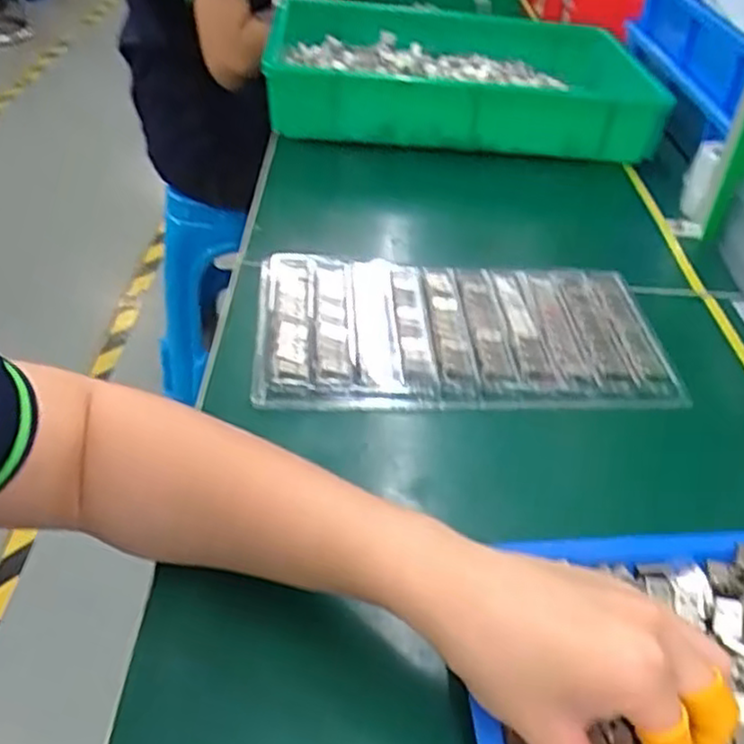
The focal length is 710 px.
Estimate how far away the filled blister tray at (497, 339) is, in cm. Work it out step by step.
Opposite edges: (256, 331), (653, 331)
True span ~ 29.1 cm
Apparent span = 653 - 256 = 397 px
Depth = focal length * true span / apparent span = 710 * 29.1 / 397 = 52.0 cm
